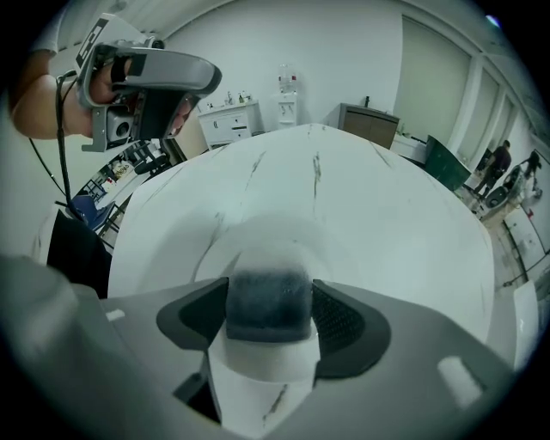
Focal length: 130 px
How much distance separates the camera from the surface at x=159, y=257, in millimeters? 142 millimeters.
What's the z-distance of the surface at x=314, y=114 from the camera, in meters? 0.923 meters.
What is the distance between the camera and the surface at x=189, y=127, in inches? 43.4 inches.
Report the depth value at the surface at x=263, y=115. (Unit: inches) 39.9 inches.
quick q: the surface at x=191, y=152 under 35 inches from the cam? No.
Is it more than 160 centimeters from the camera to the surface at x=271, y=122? No.
